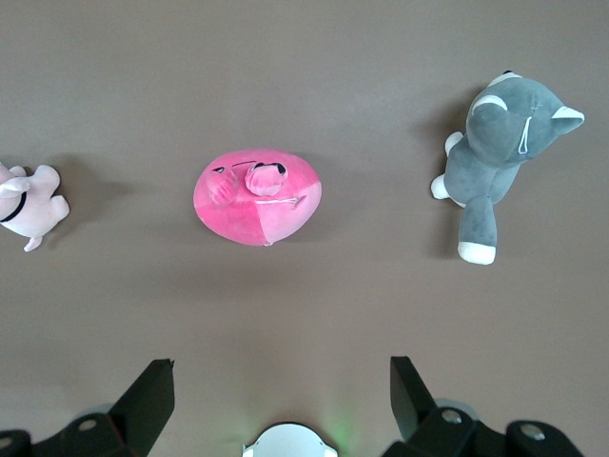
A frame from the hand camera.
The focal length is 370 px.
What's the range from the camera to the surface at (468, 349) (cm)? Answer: 69.0cm
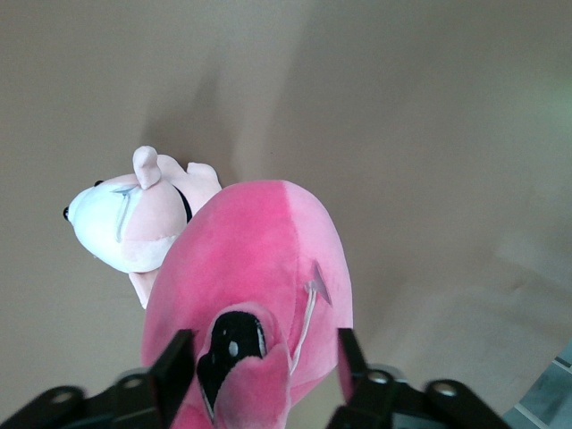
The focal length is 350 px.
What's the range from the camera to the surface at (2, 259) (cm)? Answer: 50.2cm
